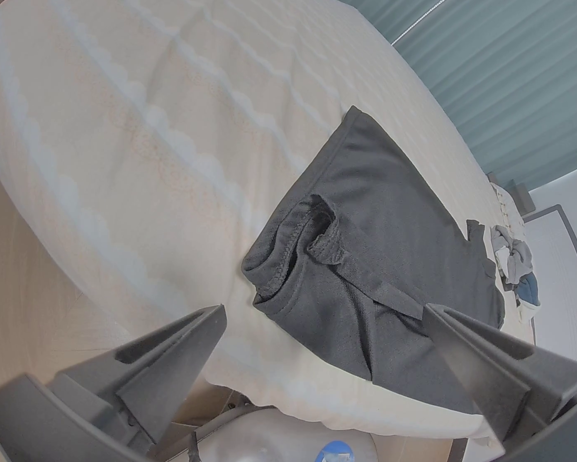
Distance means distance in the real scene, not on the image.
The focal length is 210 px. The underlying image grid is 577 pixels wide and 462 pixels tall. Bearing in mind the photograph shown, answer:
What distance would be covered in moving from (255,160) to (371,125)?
0.648 feet

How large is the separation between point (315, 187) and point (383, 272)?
0.101 m

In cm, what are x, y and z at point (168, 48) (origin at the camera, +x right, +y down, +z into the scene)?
(-11.7, -15.9, 14.3)

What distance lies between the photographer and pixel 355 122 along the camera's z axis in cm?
24.6

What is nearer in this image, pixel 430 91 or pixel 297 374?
pixel 297 374

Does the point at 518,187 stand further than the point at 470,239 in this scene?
Yes

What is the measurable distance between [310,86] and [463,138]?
5.554ft

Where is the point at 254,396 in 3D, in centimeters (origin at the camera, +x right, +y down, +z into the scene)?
(-2.3, 10.0, 11.5)

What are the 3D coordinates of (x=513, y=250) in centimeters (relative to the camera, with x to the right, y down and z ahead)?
(75.1, 9.4, 49.2)

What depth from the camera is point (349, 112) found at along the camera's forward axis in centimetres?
24.7

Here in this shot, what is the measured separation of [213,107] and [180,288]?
0.445 ft

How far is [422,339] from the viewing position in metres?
0.183

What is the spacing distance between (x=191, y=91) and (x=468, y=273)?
49.4cm

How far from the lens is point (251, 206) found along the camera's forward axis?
0.150m

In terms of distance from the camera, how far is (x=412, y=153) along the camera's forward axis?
348 mm

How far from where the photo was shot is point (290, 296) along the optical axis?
133 mm

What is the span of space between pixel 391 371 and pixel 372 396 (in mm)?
27

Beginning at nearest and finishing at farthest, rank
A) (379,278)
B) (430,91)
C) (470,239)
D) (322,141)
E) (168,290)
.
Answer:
(168,290) → (379,278) → (322,141) → (470,239) → (430,91)

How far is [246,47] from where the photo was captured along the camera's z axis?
20.0cm

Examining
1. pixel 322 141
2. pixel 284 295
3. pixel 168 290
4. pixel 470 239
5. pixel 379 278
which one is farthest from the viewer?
pixel 470 239

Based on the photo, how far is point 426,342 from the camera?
185mm

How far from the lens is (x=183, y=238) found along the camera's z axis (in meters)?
0.121

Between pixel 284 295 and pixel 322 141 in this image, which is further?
pixel 322 141
